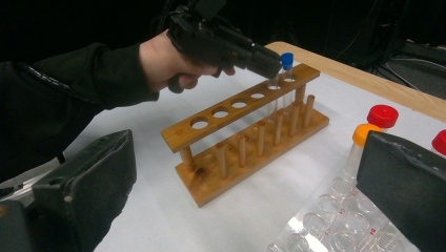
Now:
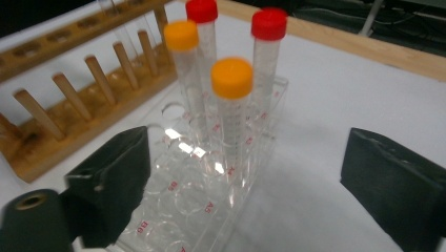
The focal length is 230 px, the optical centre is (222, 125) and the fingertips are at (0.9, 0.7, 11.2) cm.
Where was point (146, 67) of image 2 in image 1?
[286, 127]
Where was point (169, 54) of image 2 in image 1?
[306, 119]
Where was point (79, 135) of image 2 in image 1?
[235, 178]
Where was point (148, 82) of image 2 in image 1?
[286, 139]
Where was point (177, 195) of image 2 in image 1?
out of view
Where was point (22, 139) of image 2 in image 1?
[195, 171]
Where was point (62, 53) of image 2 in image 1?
[241, 117]
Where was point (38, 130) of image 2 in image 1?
[205, 166]
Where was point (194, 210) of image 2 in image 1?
out of view
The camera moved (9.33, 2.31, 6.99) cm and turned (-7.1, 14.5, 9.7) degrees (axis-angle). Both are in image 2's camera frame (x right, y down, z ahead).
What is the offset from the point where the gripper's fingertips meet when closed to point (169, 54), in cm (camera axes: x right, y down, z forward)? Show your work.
Same point in image 1: (306, 119)
Lens distortion: small
Without the rotation = (306, 119) rotated by (7.1, -14.5, -9.7) degrees = (241, 83)
Shift in x = 241 - 169 = 72 px
Pixels from centre = 241 - 222 = 19 px
Depth = (focal length · move right - pixels from centre · move ahead) / shift = (230 · 9.33 - 19 · 6.99) / 72 = (2145.9 - 132.81) / 72 = 2013.09 / 72 = 28.0 cm
Right of the camera = (x - centre x) · depth / focal length = (169 - 222) · 28.0 / 230 = -6.5 cm
Down from the camera = (y - centre y) · depth / focal length = (54 - 125) · 28.0 / 230 = -8.6 cm
Offset = (right, down, depth) - fingertips = (-6.5, -8.6, 28.0) - (0.9, 0.7, 11.2) = (-7.4, -9.3, 16.8) cm
Is that point where the fingertips would close? no
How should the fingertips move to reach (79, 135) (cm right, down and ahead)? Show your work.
Same point in image 1: (235, 178)
Lens distortion: small
Without the rotation = (235, 178) rotated by (7.1, -14.5, -9.7) degrees = (183, 151)
Shift in x = 183 - 79 = 104 px
Pixels from centre = 183 - 222 = -39 px
Depth = (focal length · move right - pixels from centre · move ahead) / shift = (230 · 9.33 - (-39) · 6.99) / 104 = (2145.9 - (-272.61)) / 104 = 2418.51 / 104 = 23.3 cm
Right of the camera ≈ -14.7 cm
Down from the camera ≈ 1.1 cm
Offset = (right, down, depth) - fingertips = (-14.7, 1.1, 23.3) - (0.9, 0.7, 11.2) = (-15.6, 0.4, 12.1) cm
Is that point where the fingertips would close? no
